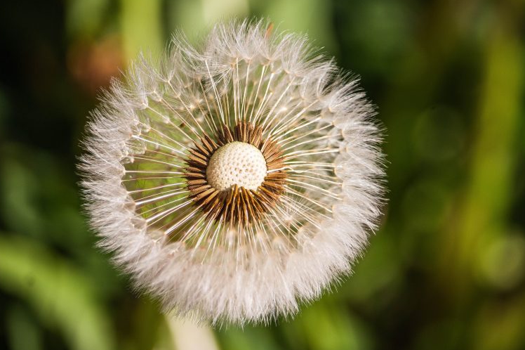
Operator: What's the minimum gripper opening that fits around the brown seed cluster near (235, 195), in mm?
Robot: About 14 mm.
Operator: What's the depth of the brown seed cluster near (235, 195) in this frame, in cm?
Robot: About 10.2 cm.
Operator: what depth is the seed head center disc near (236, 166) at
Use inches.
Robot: About 3.9 in.
